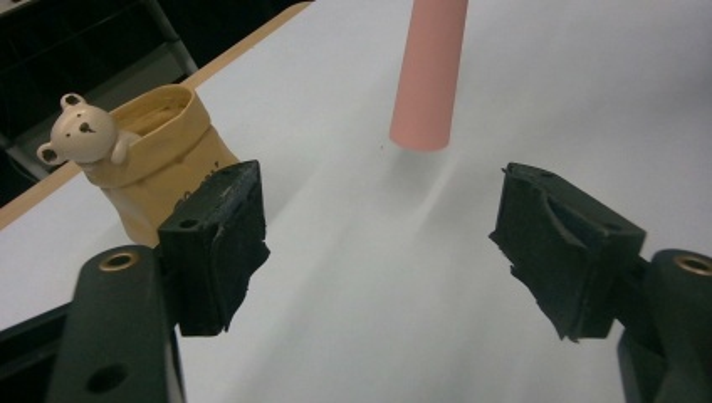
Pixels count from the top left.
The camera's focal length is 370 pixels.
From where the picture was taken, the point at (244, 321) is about 18.9 centimetres away.
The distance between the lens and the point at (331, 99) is 32.6 centimetres.
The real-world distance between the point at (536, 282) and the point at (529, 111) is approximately 19.2 centimetres.
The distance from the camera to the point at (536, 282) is 9.0 centimetres.
